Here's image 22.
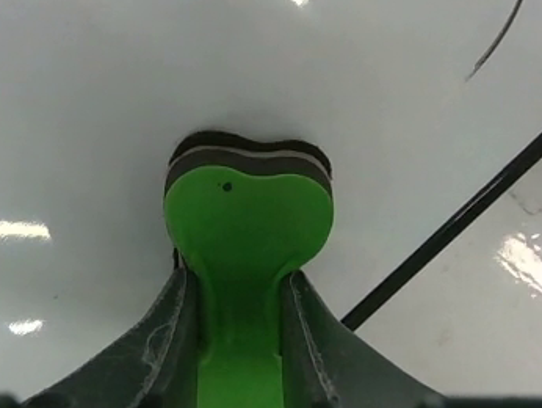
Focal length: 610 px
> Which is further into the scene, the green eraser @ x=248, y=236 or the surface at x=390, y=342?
The surface at x=390, y=342.
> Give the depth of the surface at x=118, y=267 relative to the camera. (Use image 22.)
Around 16.0 centimeters.
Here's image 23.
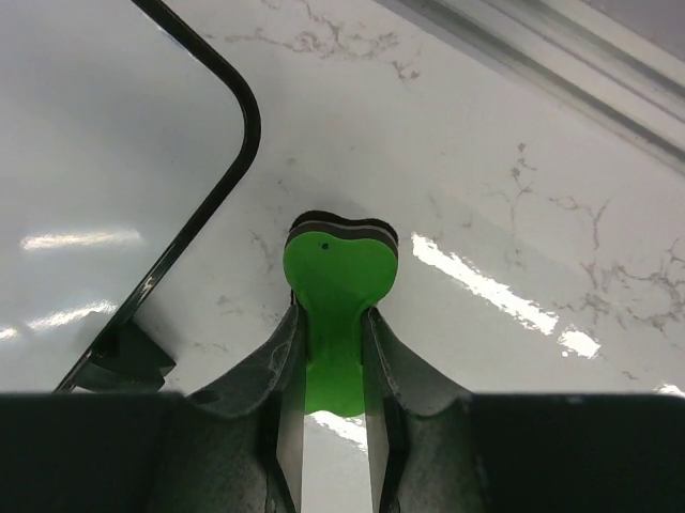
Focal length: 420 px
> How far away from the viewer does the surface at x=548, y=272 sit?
Around 17.2 centimeters.
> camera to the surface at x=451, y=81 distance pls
Around 16.7 centimeters.
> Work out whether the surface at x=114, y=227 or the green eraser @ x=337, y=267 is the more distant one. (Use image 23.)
The surface at x=114, y=227.
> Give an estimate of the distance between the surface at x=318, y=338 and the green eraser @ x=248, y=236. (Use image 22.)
Around 3.9 centimeters.
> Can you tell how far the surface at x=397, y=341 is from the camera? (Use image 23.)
Around 10.9 centimeters.
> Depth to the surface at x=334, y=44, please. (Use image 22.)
Around 14.3 centimeters.
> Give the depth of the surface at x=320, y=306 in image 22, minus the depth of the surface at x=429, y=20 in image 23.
-5.0 centimeters.
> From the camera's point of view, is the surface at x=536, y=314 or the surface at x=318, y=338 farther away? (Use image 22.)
The surface at x=536, y=314.
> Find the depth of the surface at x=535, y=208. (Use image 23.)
Around 17.0 centimeters.
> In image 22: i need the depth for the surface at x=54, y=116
Around 14.0 centimeters.
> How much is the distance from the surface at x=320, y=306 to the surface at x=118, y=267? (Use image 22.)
Around 6.5 centimeters.
